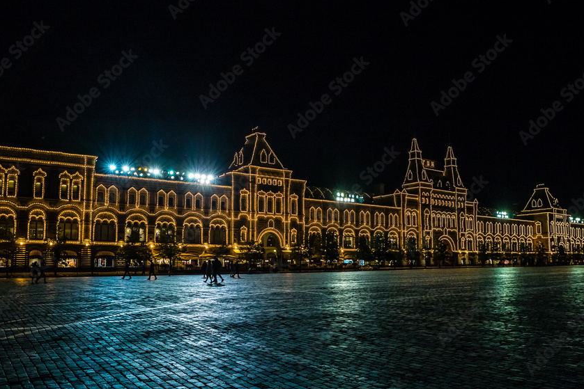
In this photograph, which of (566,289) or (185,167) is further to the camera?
(185,167)

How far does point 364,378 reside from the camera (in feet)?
21.6

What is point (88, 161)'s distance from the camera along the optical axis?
183 feet

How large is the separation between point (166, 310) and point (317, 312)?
4470 mm

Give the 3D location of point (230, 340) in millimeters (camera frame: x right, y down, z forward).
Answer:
(-1202, 2851, 9414)

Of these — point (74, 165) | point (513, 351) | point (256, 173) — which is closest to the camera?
point (513, 351)

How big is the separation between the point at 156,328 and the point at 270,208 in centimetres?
5862

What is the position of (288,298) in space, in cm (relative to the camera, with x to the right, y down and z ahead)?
(-12, 392, 1820)

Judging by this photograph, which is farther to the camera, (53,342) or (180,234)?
(180,234)

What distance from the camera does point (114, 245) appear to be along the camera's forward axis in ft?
184

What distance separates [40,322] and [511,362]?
10404mm

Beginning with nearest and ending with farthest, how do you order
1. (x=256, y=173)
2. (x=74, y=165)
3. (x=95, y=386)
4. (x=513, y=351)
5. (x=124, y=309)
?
1. (x=95, y=386)
2. (x=513, y=351)
3. (x=124, y=309)
4. (x=74, y=165)
5. (x=256, y=173)

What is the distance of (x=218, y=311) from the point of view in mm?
14160

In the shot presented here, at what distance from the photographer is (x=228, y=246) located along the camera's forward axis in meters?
63.6

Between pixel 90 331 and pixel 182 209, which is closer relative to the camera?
pixel 90 331

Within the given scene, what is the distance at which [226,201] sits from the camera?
6574 cm

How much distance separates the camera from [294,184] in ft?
238

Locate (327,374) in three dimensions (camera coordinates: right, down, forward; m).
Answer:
(0.50, 2.53, 6.83)

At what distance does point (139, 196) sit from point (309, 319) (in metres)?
50.7

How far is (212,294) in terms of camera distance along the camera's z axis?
20.8 meters

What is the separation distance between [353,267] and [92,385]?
6428cm

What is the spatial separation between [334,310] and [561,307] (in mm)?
7425

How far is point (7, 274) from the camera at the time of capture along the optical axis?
36851 millimetres
